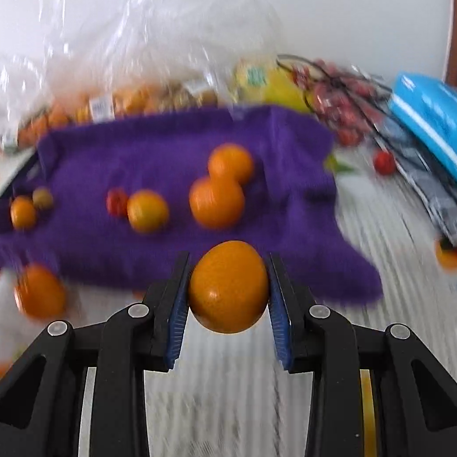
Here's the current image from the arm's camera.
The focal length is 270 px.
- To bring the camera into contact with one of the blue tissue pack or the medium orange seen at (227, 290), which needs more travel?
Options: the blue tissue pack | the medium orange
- the blue tissue pack
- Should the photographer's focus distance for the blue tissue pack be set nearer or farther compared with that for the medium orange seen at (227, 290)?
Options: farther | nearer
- farther
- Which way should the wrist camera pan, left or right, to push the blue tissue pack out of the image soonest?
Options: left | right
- left
